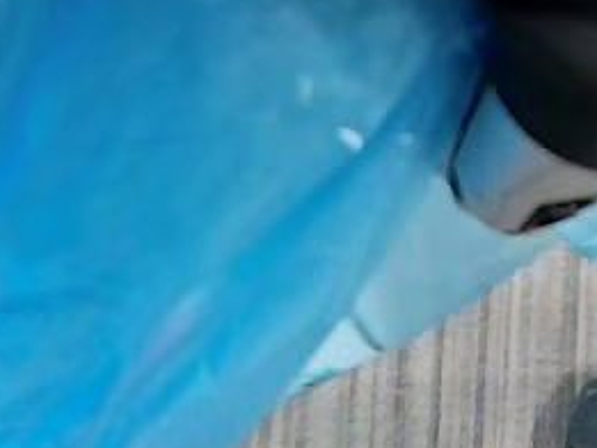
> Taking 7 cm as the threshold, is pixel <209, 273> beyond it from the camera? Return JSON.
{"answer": true}
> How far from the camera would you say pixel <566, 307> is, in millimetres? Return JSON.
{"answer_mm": 760}
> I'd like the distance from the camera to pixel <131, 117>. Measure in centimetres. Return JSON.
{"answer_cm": 9.7}
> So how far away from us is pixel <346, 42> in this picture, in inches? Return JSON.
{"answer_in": 3.5}
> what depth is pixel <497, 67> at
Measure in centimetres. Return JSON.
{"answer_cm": 8.1}
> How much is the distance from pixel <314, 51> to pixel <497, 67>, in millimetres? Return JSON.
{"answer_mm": 24}
